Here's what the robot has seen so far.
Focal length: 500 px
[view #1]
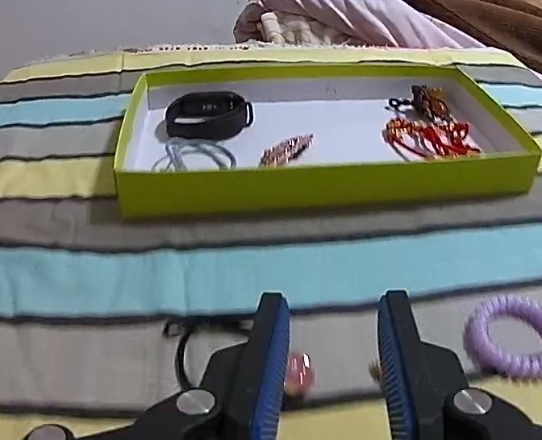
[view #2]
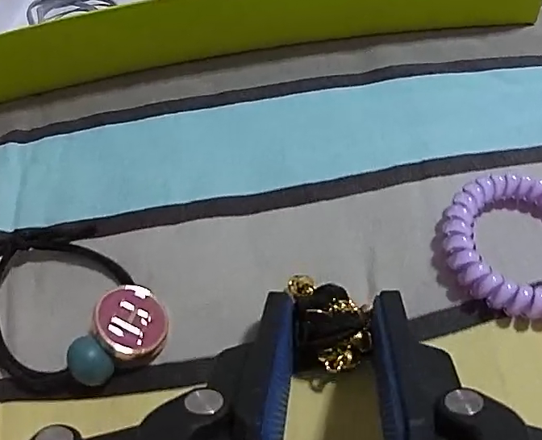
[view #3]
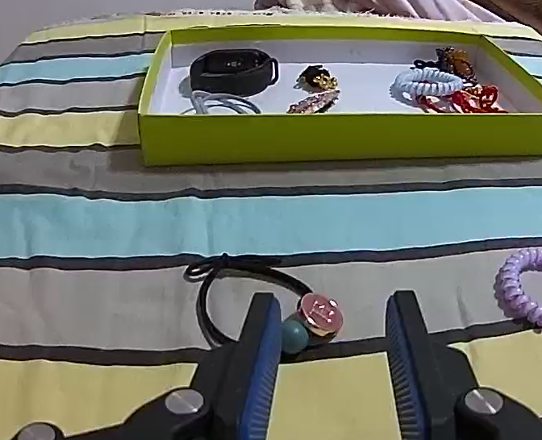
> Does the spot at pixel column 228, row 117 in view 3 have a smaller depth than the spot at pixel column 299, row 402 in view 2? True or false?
false
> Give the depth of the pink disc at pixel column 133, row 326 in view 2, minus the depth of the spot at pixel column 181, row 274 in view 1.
-13.5 cm
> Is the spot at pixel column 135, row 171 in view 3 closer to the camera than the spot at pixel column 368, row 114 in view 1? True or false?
true
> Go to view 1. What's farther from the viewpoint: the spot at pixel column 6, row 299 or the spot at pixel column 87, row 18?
the spot at pixel column 87, row 18
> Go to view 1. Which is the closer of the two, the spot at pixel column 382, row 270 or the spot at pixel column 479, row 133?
the spot at pixel column 382, row 270
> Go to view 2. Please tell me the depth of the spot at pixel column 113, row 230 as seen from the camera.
approximately 15.1 cm
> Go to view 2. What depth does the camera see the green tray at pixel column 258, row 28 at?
approximately 18.9 cm
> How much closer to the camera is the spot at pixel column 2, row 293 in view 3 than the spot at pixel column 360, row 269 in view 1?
5.4 cm
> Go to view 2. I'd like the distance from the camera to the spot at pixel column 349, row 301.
approximately 12.4 cm
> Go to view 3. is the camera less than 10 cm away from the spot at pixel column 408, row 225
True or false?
false
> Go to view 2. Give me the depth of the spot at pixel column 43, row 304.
approximately 13.7 cm
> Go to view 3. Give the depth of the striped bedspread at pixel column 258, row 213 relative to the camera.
approximately 25.8 cm
